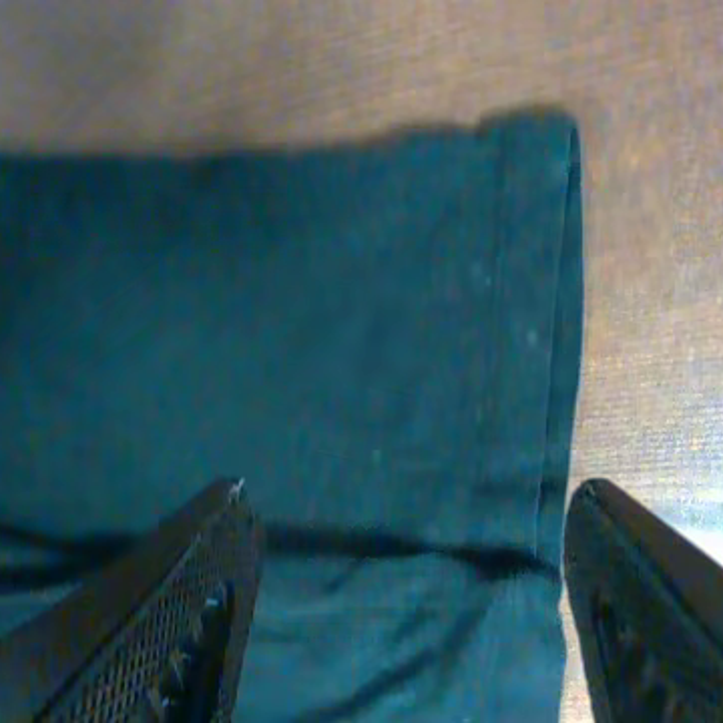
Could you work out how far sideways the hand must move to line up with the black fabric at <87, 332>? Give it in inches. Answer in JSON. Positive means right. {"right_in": -5.8}
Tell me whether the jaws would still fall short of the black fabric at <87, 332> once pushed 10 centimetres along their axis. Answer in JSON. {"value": true}
